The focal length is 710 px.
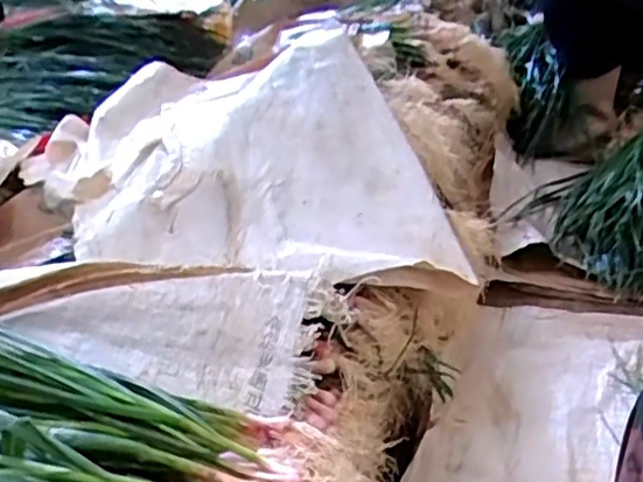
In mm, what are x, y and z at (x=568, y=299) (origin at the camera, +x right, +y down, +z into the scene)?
(390, 92, 1111)

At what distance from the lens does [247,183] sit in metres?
0.760

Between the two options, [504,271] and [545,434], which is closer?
[545,434]

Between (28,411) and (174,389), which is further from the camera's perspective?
(174,389)

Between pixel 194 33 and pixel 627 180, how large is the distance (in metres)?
0.903

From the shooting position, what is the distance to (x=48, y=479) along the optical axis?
1.421 feet

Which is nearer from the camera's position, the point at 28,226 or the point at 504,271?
the point at 28,226

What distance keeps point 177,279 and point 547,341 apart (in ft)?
2.030

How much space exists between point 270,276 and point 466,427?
37.2cm

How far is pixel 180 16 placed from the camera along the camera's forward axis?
58.68 inches

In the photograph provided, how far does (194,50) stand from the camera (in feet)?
4.808

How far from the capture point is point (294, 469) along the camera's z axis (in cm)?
48.9

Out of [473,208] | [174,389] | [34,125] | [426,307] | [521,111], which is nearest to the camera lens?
[174,389]

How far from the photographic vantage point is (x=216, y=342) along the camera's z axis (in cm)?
63.7

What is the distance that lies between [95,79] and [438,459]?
94.0 cm

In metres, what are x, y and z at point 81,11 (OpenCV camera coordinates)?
(-0.506, -0.484, 1.494)

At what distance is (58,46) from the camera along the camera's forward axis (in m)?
1.398

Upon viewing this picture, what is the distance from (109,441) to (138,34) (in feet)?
3.546

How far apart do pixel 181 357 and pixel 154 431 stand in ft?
0.452

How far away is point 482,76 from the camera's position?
4.098 feet

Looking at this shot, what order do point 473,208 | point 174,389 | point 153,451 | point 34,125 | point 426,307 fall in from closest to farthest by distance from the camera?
point 153,451 → point 174,389 → point 426,307 → point 473,208 → point 34,125

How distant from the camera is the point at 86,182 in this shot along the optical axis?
747 millimetres

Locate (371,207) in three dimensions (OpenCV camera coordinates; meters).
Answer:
(0.058, -0.039, 0.814)
